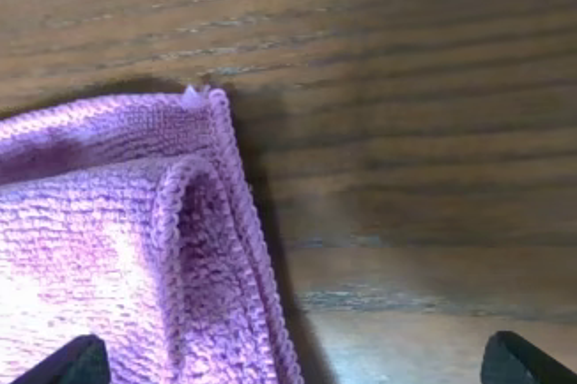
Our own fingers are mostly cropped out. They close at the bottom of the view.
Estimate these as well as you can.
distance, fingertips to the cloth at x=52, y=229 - 67 millimeters
